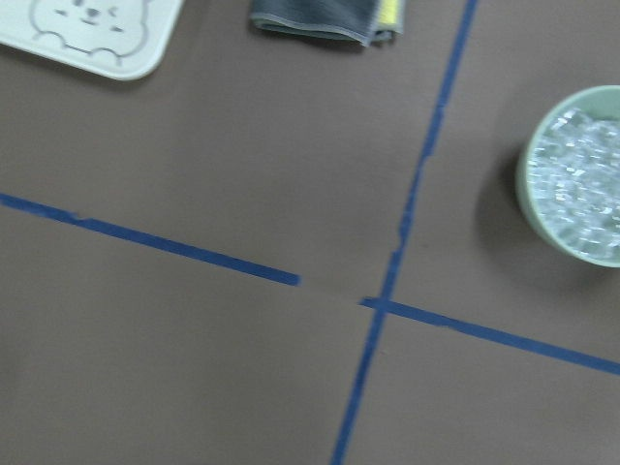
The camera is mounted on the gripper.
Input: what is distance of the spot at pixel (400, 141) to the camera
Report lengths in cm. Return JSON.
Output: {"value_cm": 38.3}
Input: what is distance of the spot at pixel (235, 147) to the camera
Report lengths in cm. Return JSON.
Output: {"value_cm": 37.9}
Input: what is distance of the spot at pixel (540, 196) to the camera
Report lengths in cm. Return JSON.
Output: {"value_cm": 35.2}
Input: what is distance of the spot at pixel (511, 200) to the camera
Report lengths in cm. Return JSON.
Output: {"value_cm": 38.2}
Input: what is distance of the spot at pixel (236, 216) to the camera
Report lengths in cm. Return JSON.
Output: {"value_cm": 37.4}
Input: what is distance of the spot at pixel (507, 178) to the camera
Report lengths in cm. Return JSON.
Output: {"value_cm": 38.3}
